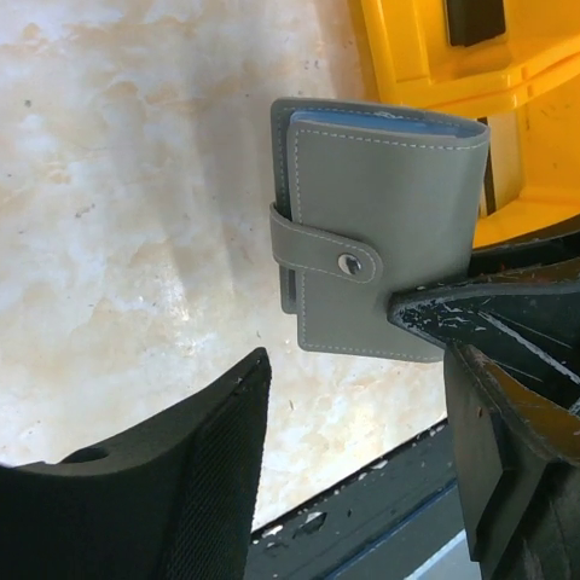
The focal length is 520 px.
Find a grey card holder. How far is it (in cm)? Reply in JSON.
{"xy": [380, 163], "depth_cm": 18.0}
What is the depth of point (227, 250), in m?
0.267
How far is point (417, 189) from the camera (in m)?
0.183
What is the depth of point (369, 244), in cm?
19.9
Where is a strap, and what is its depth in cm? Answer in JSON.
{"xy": [312, 250], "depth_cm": 20.4}
